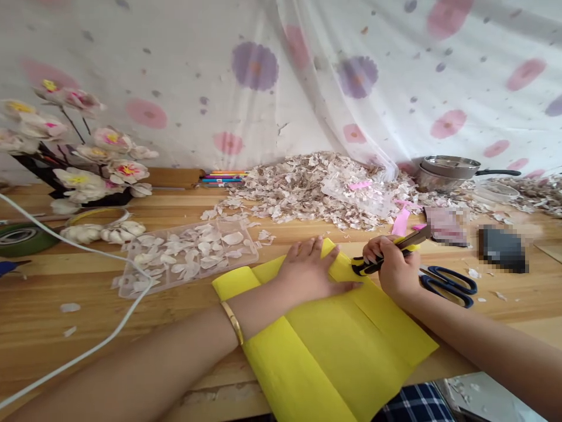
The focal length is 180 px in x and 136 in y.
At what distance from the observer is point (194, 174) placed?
1.898ft

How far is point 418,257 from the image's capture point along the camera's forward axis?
0.216 meters

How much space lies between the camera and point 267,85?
1.382 ft

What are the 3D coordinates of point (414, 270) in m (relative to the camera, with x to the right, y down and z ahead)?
(0.174, 0.104, 0.209)

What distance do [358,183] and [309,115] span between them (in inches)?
10.27

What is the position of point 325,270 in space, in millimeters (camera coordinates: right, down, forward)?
(72, 126, 282)

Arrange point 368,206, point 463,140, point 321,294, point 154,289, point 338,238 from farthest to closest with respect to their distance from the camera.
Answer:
point 463,140 → point 368,206 → point 338,238 → point 154,289 → point 321,294

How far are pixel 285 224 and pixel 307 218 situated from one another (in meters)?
0.055

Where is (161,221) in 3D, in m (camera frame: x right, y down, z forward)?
(-0.246, 0.030, 0.451)

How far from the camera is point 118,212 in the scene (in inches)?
18.78

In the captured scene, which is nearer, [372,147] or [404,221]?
[404,221]

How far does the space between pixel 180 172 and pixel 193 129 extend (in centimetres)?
15.5

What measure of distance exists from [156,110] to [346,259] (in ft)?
1.964

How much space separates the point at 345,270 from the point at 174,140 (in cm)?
59.1

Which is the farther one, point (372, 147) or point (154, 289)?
point (372, 147)

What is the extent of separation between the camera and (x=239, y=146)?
542 mm

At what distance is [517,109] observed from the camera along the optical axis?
0.395 meters

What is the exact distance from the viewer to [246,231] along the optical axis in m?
0.393

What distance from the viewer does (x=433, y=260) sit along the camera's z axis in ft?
1.047

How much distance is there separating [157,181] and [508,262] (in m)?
0.864

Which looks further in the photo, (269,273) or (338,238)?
(338,238)

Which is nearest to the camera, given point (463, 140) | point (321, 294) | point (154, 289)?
point (321, 294)

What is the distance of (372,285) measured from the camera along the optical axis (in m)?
0.275
